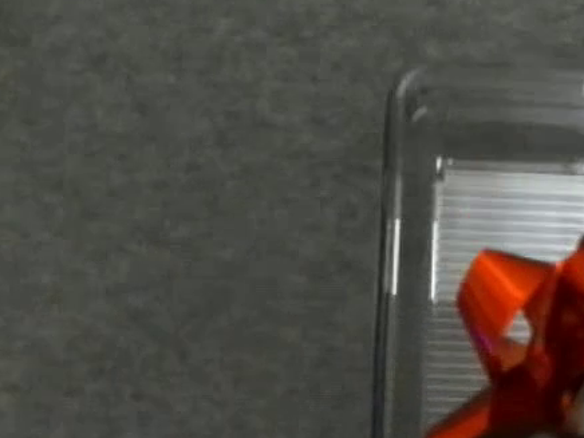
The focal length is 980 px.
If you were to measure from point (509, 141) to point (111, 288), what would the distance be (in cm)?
11.9

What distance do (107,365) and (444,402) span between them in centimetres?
9.3

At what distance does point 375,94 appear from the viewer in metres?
0.29

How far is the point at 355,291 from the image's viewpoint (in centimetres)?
28.3

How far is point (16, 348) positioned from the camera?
11.46 inches

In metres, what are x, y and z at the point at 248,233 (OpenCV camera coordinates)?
(-0.012, 0.004, 0.288)

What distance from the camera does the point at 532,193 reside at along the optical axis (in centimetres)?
27.8

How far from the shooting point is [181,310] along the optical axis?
28.8 centimetres

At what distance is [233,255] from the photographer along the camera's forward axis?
28.8 cm

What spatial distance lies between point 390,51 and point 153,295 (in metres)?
0.10

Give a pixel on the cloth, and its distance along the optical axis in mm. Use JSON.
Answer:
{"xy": [166, 233], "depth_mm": 290}

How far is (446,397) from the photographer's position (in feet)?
0.90

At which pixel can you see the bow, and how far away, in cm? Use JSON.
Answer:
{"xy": [581, 306], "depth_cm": 16.2}

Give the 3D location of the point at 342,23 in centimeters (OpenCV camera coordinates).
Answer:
(1.5, -5.7, 29.3)

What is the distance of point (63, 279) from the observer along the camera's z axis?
11.50 inches

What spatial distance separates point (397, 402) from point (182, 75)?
11.1 cm

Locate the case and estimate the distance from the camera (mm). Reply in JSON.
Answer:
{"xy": [515, 119], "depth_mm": 281}
